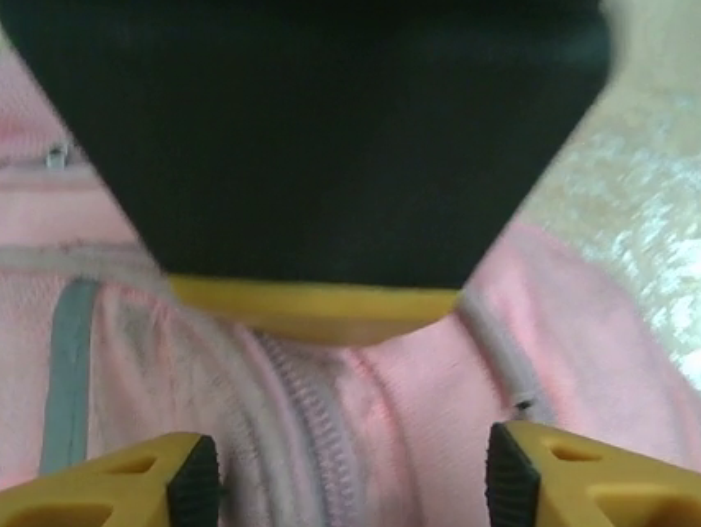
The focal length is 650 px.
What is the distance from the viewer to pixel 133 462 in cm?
8.1

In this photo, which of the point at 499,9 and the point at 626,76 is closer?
the point at 499,9

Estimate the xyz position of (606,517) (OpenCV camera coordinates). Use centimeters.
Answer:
(2.7, 2.7, 7.0)

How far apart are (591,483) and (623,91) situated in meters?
0.25

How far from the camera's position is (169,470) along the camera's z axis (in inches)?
3.07

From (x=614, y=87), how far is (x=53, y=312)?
0.24 m

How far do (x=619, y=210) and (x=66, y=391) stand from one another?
0.21m

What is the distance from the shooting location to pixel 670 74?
0.28 meters

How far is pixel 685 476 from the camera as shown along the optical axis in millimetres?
73

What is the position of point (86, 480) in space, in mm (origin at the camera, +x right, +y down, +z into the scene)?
(-31, 25, 76)

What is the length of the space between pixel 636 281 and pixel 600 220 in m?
0.03

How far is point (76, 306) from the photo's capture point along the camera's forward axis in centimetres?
17.0

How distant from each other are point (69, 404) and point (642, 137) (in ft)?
0.79

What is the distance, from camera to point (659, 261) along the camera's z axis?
253 millimetres

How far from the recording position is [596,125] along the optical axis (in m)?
0.28

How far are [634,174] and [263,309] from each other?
0.23 metres

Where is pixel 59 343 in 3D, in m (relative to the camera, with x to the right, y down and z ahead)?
(-0.076, 0.021, 0.169)

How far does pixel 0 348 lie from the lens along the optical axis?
0.17 meters

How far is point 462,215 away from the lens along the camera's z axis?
68 mm
